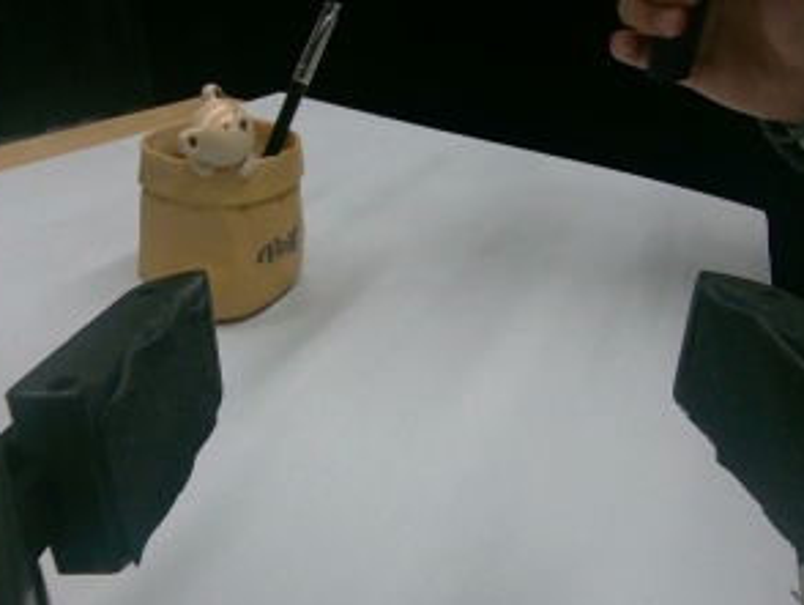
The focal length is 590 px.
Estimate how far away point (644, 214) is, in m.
0.477
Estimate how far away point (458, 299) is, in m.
0.333
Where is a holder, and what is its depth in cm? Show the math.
Location: (222, 217)
Edge pixels: (221, 94), (221, 321)
Size in pixels = 321 - 94 = 227 px
True size ~ 10.2 cm
Depth = focal length * true size / size in pixels = 590 * 10.2 / 227 = 26.5 cm
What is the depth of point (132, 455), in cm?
7.3
